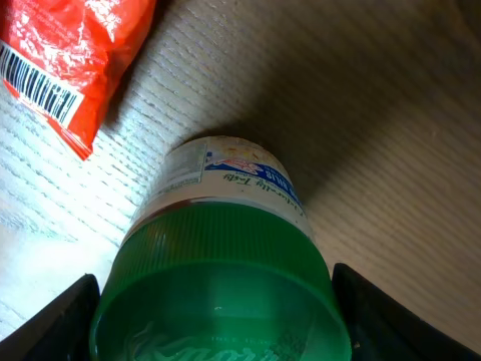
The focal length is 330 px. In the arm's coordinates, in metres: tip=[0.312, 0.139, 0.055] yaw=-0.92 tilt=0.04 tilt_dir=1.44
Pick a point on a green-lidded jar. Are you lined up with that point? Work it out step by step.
Green-lidded jar: at (250, 262)
Where the gripper would land: (213, 196)
Offset right in the picture ≈ 0.009 m
Offset up in the picture ≈ 0.026 m, ignoring height (the point only appears below the landing spot because of the viewpoint)
Picture right, in the arm's axes = (cos(yaw), sin(yaw)) = (cos(-0.92), sin(-0.92)) = (0.606, -0.796)
Picture up, in the arm's axes = (-sin(yaw), cos(yaw)) = (0.796, 0.606)
Move = offset right × picture right + offset up × picture up = 0.009 × (0.606, -0.796) + 0.026 × (0.796, 0.606) = (0.026, 0.009) m
Goal = tip + move = (0.312, 0.139) + (0.026, 0.009) = (0.338, 0.148) m
Length of the move = √(0.026² + 0.009²) = 0.028 m
Lined up (within 0.02 m)? 0.028 ≥ 0.02, so no
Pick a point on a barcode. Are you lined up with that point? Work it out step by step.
Barcode: at (54, 96)
Where the gripper would land: (213, 196)
Offset right in the picture ≈ -0.055 m
Offset up in the picture ≈ 0.052 m
Picture right, in the arm's axes = (cos(yaw), sin(yaw)) = (cos(-0.92), sin(-0.92)) = (0.606, -0.796)
Picture up, in the arm's axes = (-sin(yaw), cos(yaw)) = (0.796, 0.606)
Move = offset right × picture right + offset up × picture up = -0.055 × (0.606, -0.796) + 0.052 × (0.796, 0.606) = (0.008, 0.075) m
Goal = tip + move = (0.312, 0.139) + (0.008, 0.075) = (0.320, 0.214) m
Length of the move = √(0.008² + 0.075²) = 0.075 m
Lined up (within 0.02 m)? 0.075 ≥ 0.02, so no
